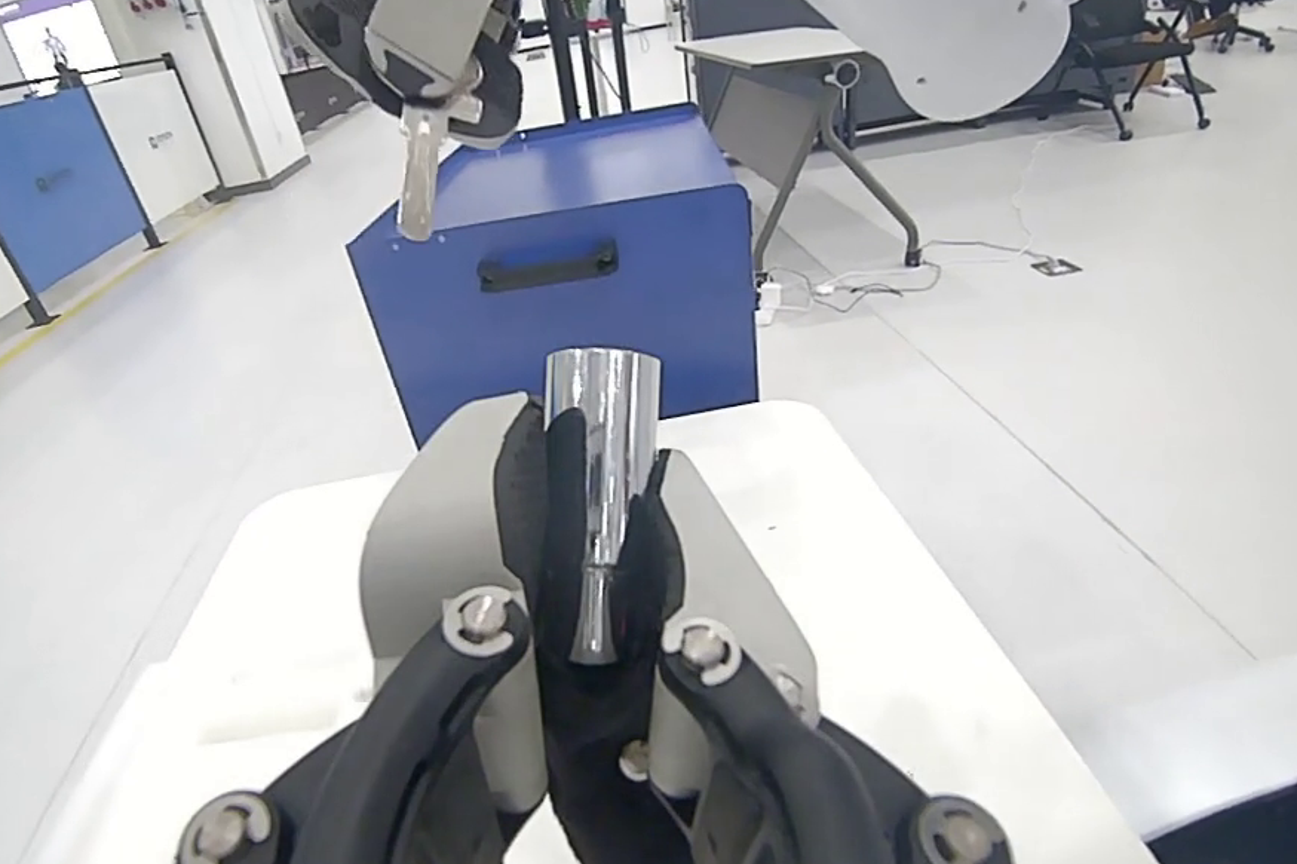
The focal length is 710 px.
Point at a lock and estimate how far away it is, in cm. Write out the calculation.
Location: (604, 444)
Edge pixels: (603, 348), (603, 661)
Size in the image = 661 - 348 = 313 px
Actual size: about 5.1 cm
Depth = focal length * actual size / size in the image = 710 * 5.1 / 313 = 11.6 cm
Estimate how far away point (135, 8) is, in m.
4.868
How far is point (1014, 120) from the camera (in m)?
4.196
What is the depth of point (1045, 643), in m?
1.193
